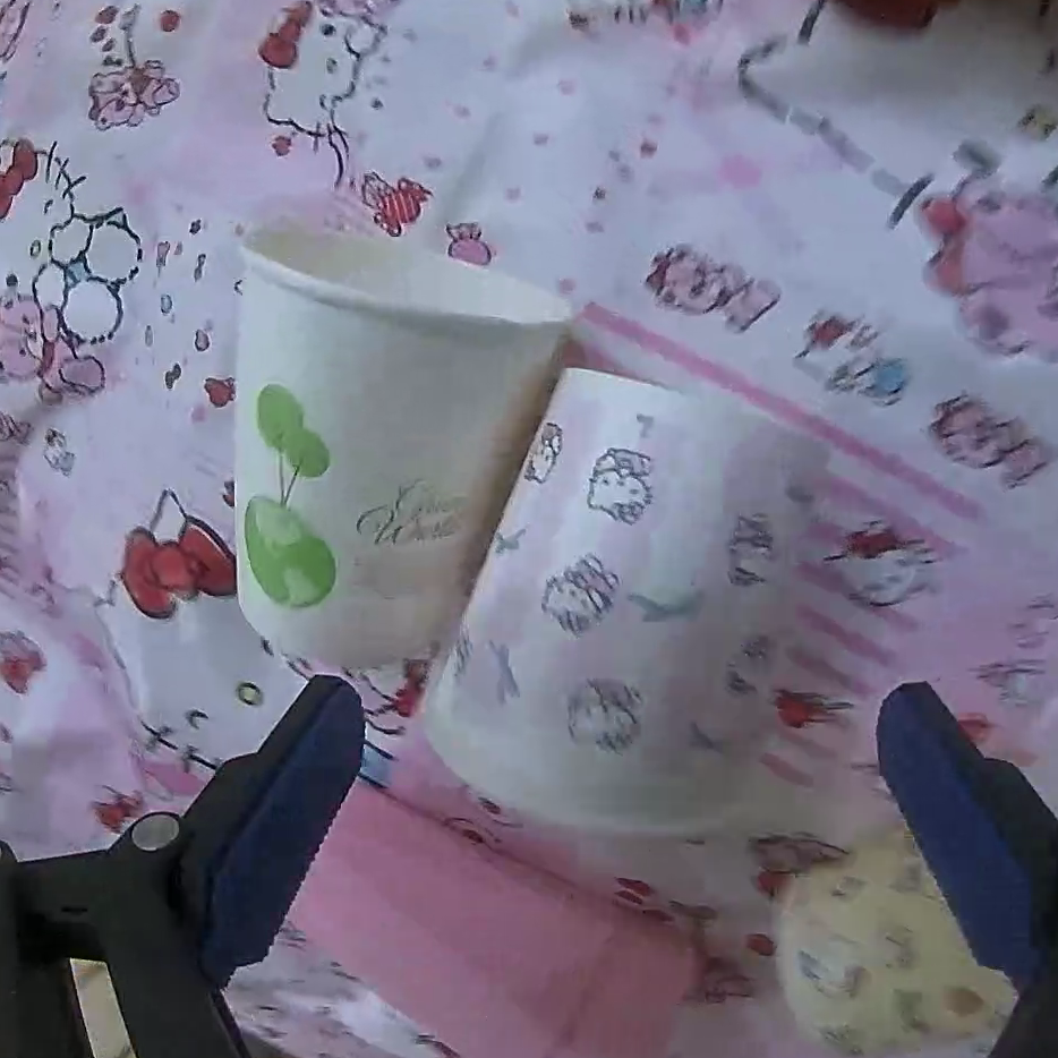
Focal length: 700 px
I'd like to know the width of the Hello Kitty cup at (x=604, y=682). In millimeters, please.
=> about 54 mm
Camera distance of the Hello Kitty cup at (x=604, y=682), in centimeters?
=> about 10.5 cm
